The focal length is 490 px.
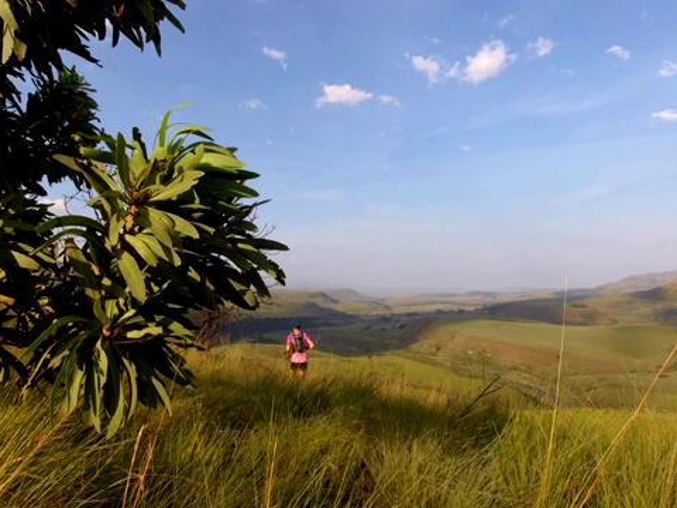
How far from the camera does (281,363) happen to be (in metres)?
9.72

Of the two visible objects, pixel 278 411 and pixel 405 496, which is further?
pixel 278 411

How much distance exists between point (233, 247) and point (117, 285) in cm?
55

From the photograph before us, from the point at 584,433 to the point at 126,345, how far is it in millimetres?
4663

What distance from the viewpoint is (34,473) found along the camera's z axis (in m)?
2.59

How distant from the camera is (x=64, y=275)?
105 inches

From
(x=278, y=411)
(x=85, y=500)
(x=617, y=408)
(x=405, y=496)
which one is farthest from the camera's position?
(x=617, y=408)

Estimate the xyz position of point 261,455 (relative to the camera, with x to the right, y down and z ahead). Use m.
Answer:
(-0.55, 1.45, 3.52)

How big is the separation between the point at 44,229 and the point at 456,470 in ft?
10.4

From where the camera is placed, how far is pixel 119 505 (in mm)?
2772

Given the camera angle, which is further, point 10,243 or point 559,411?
point 559,411

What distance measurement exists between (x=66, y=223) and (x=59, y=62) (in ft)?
4.80

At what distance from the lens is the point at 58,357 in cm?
219

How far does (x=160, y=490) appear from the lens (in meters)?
2.82

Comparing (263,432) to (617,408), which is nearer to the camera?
(263,432)

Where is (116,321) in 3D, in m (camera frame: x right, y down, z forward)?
(-1.04, 0.31, 2.29)

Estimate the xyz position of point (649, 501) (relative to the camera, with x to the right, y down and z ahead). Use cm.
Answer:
(213, 170, 331)

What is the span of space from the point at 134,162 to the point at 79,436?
2.12 meters

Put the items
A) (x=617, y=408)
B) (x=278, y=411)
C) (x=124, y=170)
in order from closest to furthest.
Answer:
(x=124, y=170), (x=278, y=411), (x=617, y=408)

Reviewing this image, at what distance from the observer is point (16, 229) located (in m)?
2.52

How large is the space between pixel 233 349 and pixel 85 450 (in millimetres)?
6699

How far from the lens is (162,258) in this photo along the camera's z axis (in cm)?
218

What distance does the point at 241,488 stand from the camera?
2970mm
